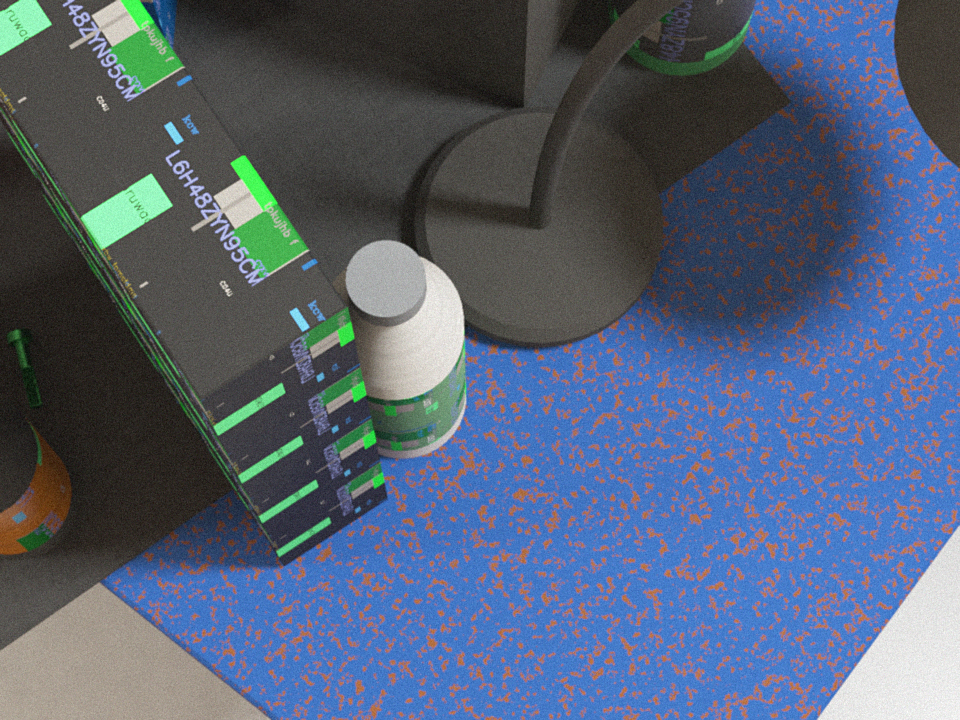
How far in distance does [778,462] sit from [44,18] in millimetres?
416

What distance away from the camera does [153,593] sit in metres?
0.98

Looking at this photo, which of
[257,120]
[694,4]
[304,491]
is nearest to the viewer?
[304,491]

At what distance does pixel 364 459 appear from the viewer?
0.90 metres

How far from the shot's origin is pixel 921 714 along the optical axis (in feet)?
5.82

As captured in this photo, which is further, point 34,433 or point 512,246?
point 512,246

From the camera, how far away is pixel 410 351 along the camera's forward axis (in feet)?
2.82

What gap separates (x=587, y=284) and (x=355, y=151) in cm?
12.8

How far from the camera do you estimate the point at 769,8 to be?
105.4 cm

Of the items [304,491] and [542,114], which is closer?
[304,491]

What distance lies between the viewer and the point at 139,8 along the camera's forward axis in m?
0.73

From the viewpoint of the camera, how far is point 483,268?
1000mm

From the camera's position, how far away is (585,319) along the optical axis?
993 millimetres

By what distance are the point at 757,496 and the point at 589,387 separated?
90 mm

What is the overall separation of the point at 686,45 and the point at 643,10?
0.23m

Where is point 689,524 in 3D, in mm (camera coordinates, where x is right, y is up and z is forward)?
(93, -73, 989)

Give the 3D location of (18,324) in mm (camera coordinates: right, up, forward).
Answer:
(-210, 16, 1012)
